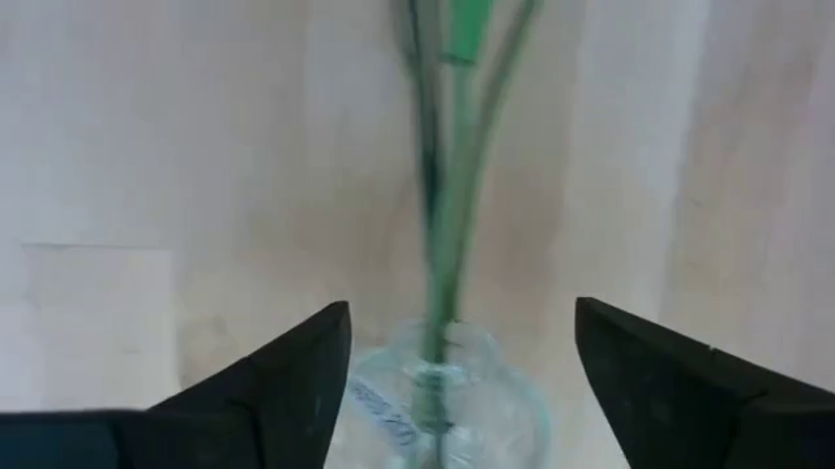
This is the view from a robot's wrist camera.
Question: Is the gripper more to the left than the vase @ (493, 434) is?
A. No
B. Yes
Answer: B

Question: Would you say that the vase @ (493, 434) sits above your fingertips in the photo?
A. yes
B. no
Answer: B

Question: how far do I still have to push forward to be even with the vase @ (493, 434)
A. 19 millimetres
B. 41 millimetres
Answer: B

